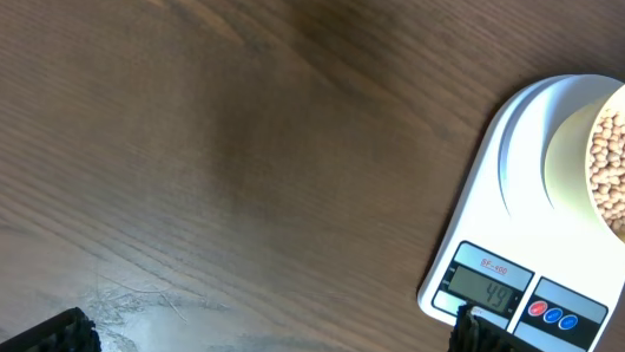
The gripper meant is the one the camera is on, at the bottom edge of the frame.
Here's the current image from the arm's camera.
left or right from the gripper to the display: right
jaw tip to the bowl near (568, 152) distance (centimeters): 24.6
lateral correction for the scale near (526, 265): right
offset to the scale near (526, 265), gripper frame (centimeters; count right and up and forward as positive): 18.9, -9.6, 16.7
